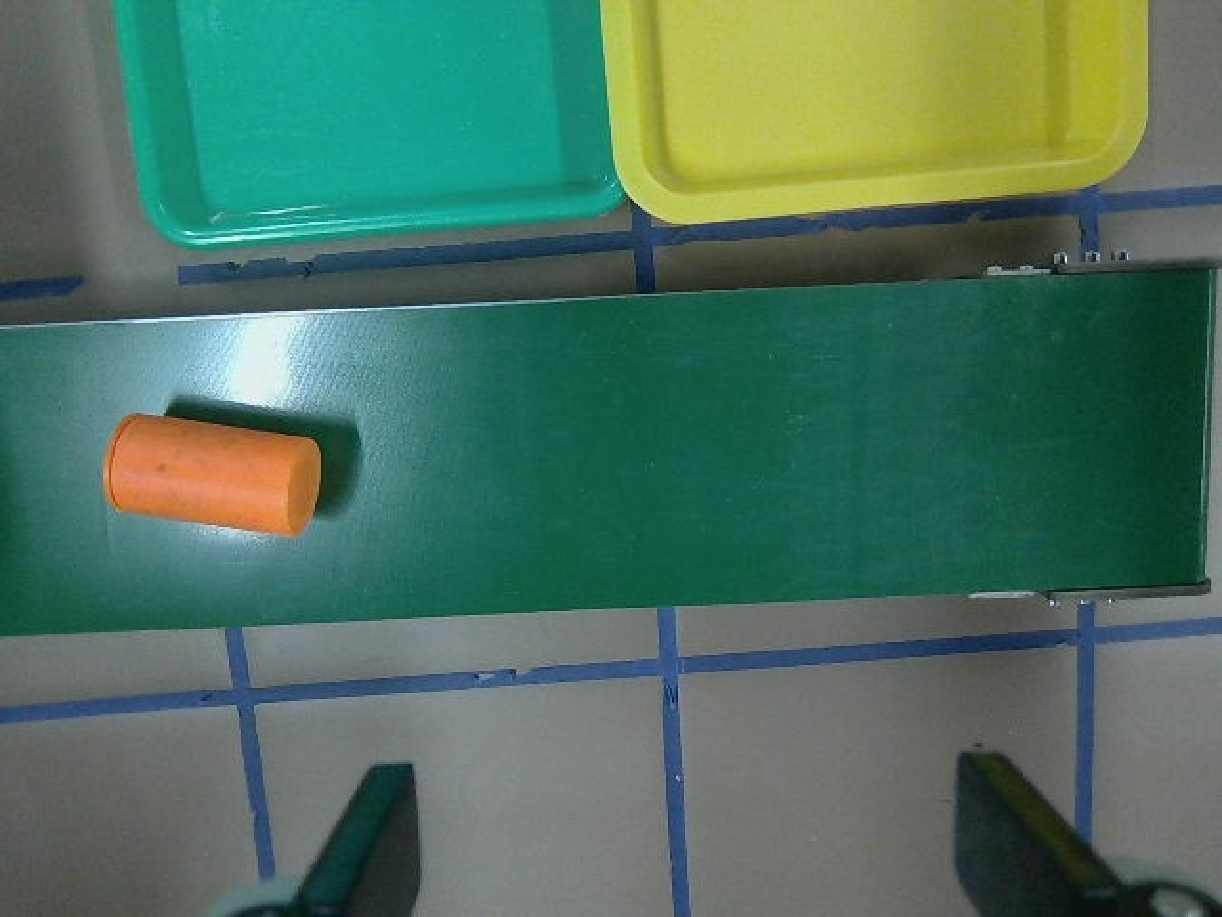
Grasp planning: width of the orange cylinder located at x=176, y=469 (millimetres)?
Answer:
44 mm
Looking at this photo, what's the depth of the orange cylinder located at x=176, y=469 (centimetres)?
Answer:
39.8 cm
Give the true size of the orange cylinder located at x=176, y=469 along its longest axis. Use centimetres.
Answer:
9.4 cm
